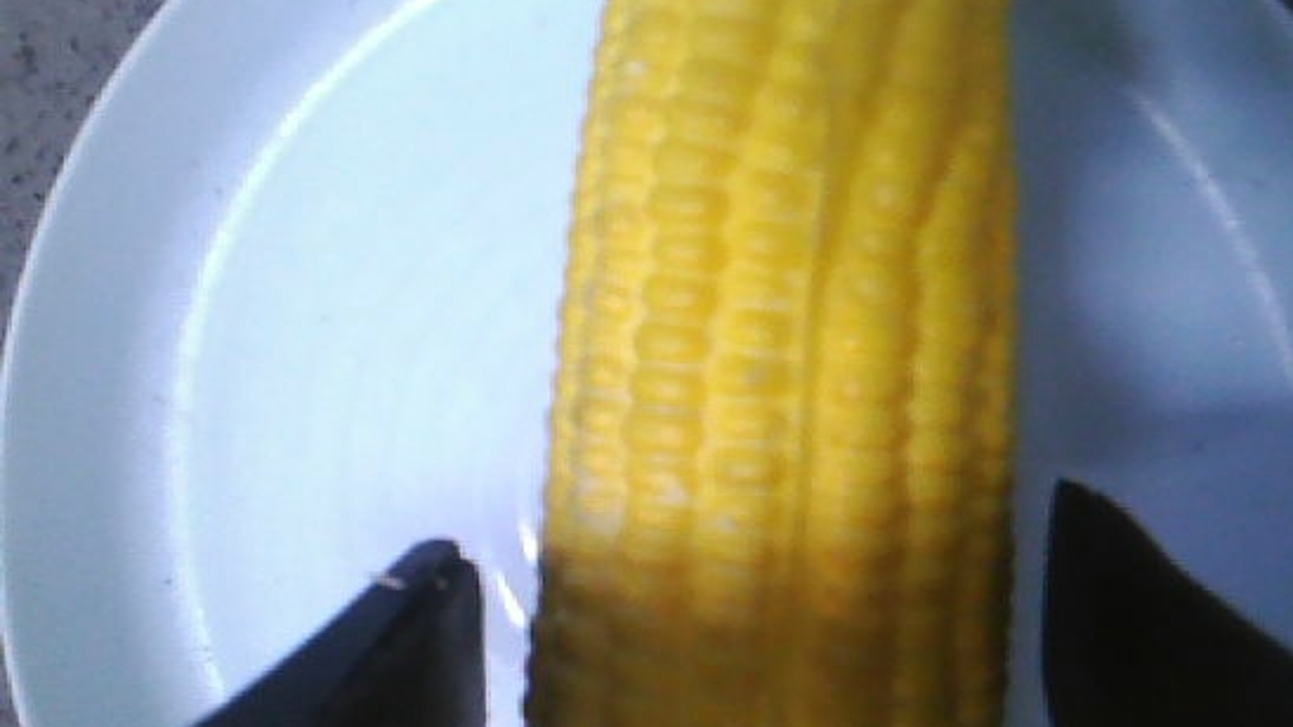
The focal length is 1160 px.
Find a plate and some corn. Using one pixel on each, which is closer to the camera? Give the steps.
Plate: pixel (279, 359), depth ≈ 16.9 cm
Corn: pixel (768, 650), depth ≈ 9.8 cm
Comparison: 9.8 < 16.9
Answer: corn
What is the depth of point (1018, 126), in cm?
14.6
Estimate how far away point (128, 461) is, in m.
0.17
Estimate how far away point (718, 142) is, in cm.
10.3
